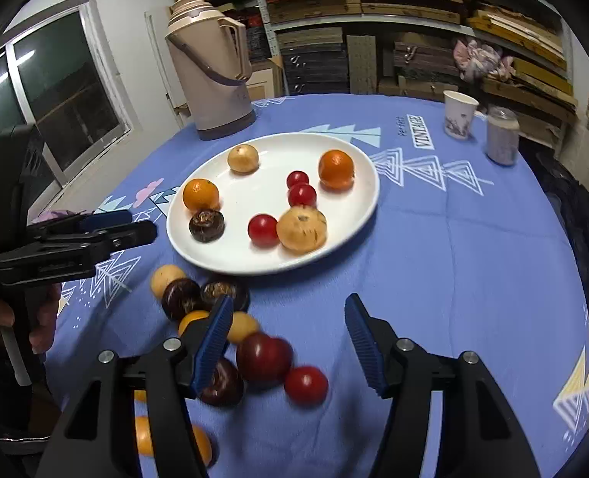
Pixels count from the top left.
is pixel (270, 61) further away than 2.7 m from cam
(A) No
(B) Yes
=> (A)
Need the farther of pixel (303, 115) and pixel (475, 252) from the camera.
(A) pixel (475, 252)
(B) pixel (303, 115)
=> (B)
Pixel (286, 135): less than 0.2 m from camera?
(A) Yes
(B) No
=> (B)
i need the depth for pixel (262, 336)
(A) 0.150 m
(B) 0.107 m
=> (A)
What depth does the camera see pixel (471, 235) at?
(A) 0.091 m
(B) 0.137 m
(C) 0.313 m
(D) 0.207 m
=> (D)
